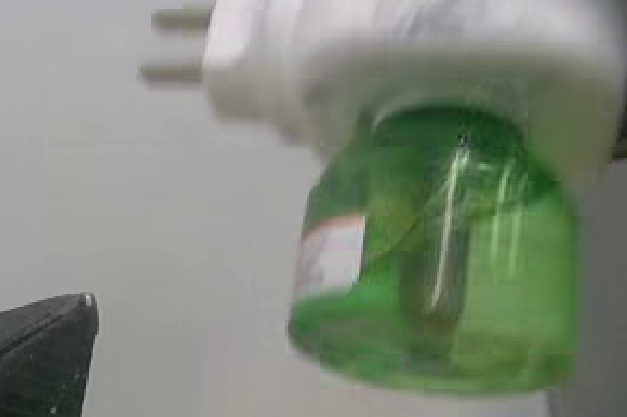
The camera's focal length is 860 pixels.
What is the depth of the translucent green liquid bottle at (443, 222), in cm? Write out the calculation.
Actual size ≈ 3.7 cm
Edge pixels: (426, 390), (455, 109)
Apparent size = √((455 − 426)² + (390 − 109)²) = 282 px
Depth = focal length × actual size ÷ apparent size = 860 × 3.7 ÷ 282 = 11.3 cm
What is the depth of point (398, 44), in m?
0.104
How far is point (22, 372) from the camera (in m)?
0.080
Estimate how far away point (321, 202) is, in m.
0.116
